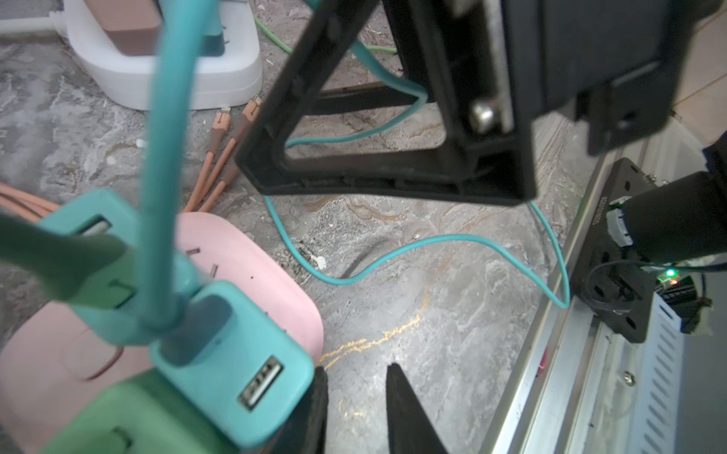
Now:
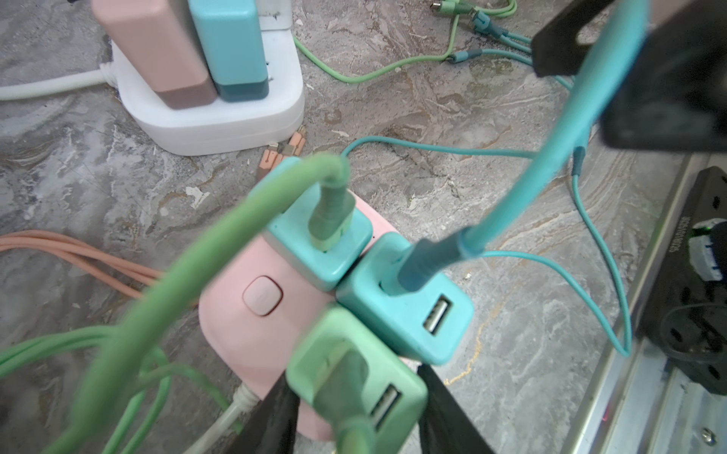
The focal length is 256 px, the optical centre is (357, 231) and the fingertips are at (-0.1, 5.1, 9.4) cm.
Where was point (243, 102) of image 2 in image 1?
[197, 57]
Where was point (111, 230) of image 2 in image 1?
[49, 174]
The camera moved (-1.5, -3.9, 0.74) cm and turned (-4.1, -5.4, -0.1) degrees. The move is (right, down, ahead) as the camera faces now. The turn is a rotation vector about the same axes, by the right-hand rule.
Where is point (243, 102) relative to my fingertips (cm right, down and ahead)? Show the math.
In image 1: (197, 57)
Lens distortion: small
With the camera's turn undone = (197, 57) rotated by (4.1, 5.4, 0.1) degrees = (222, 39)
Shift in y = 39 − 102 = -63 px
Pixels from centre = 39 − 231 = -192 px
Depth = (focal length × move down − pixels from centre × move ahead) / shift = (256 × (-3.9) − (-192) × 0.74) / (-63) = (-998.4 − (-142.08)) / (-63) = -856.32 / (-63) = 13.6 cm
Right of the camera ≈ -6.1 cm
Down from the camera ≈ -6.4 cm
Offset = (right, down, depth) − fingertips = (-6.1, -6.4, 13.6) − (-0.1, 5.1, 9.4) = (-6.0, -11.5, 4.2) cm
Would closing now pinch that exact spot? no
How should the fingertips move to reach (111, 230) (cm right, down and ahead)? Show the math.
In image 1: (49, 174)
Lens distortion: small
With the camera's turn undone = (49, 174) rotated by (4.1, 5.4, 0.1) degrees = (98, 161)
Shift in y = 161 − 230 = -69 px
Pixels from centre = 161 − 231 = -70 px
Depth = (focal length × move down − pixels from centre × move ahead) / shift = (256 × (-3.9) − (-70) × 0.74) / (-69) = (-998.4 − (-51.8)) / (-69) = -946.6 / (-69) = 13.7 cm
Right of the camera = (x − centre x) × depth / focal length = (111 − 357) × 13.7 / 256 = -13.2 cm
Down from the camera = (y − centre y) × depth / focal length = (230 − 231) × 13.7 / 256 = -0.1 cm
Offset = (right, down, depth) − fingertips = (-13.2, -0.1, 13.7) − (-0.1, 5.1, 9.4) = (-13.1, -5.2, 4.3) cm
Would closing now pinch that exact spot? no
